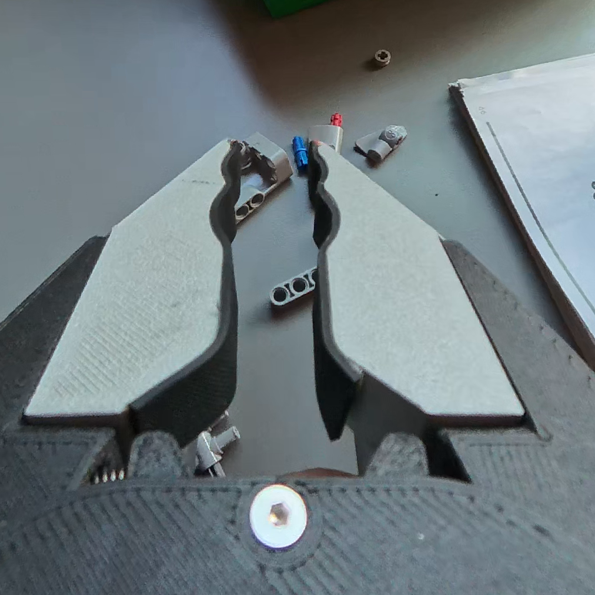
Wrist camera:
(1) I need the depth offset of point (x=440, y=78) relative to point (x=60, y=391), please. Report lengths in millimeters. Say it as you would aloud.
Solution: One hundred forty millimetres.
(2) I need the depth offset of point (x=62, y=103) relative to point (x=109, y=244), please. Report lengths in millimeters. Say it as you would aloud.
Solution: One hundred thirteen millimetres.
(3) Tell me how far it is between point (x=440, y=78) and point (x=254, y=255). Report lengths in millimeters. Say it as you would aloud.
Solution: One hundred twenty-three millimetres.
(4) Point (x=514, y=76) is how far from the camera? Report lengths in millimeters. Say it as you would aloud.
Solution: Two hundred nine millimetres.
